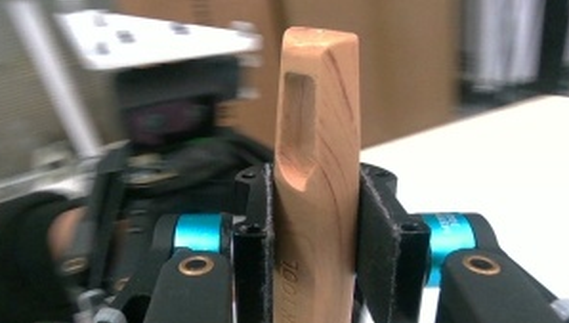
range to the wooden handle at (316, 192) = 9cm
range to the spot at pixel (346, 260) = 10cm
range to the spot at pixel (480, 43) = 194cm
